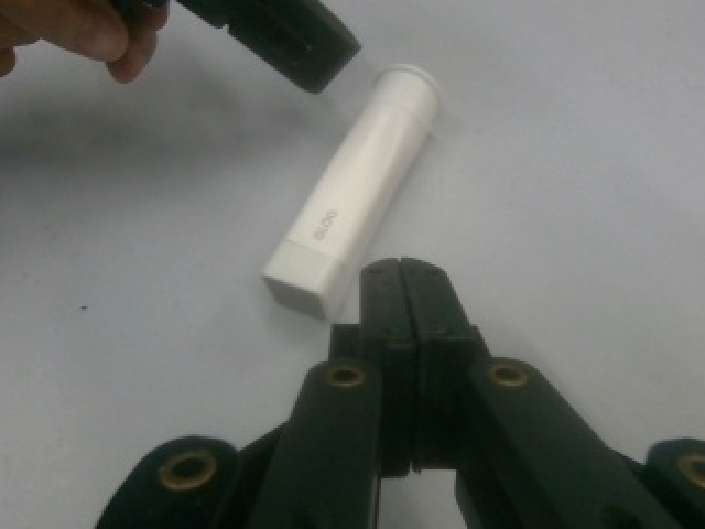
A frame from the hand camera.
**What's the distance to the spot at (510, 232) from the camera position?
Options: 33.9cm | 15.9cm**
15.9cm

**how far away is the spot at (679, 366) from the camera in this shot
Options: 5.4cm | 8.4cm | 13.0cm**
13.0cm

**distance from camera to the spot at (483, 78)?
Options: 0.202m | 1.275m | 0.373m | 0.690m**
0.202m

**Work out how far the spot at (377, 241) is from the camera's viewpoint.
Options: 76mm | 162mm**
162mm

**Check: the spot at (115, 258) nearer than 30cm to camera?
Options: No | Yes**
Yes

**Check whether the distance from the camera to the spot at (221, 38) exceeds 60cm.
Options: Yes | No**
No

